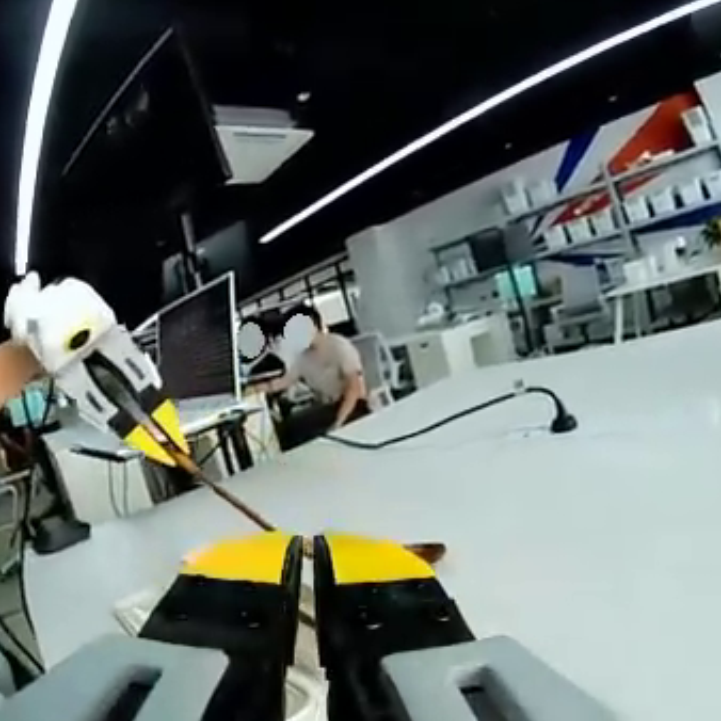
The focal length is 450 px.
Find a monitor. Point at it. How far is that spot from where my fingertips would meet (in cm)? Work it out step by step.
Where the fingertips would meet: pixel (347, 513), depth ≈ 12.8 cm
Monitor: pixel (199, 357), depth ≈ 88.6 cm
Forward = object depth - fingertip depth = 88.6 - 12.8 = 75.8 cm
Right of the fingertips ≈ -23.3 cm
Down from the fingertips ≈ 0.1 cm
Straight-line distance = sqrt(forward^2 + right^2 + down^2) = sqrt(75.8^2 + (-23.3)^2 + 0.1^2) = 79.3 cm
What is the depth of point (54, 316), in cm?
31.8
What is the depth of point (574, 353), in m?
0.976
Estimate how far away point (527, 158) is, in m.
4.575
